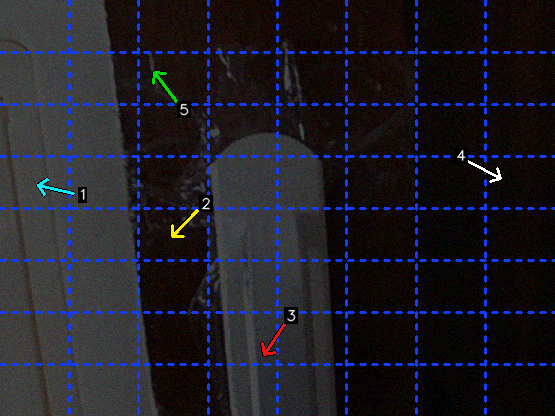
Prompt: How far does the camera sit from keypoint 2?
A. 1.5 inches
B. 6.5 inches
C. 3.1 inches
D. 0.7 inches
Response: B. 6.5 inches

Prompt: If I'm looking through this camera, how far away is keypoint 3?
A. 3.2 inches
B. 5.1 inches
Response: B. 5.1 inches

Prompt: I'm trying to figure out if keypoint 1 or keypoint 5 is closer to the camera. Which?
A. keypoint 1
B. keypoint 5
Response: B. keypoint 5

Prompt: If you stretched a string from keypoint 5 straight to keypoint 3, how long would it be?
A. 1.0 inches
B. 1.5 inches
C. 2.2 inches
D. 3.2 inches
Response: D. 3.2 inches

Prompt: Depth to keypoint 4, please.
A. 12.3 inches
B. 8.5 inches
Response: B. 8.5 inches

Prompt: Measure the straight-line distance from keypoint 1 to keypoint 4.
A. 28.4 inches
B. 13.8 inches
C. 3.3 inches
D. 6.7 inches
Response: D. 6.7 inches

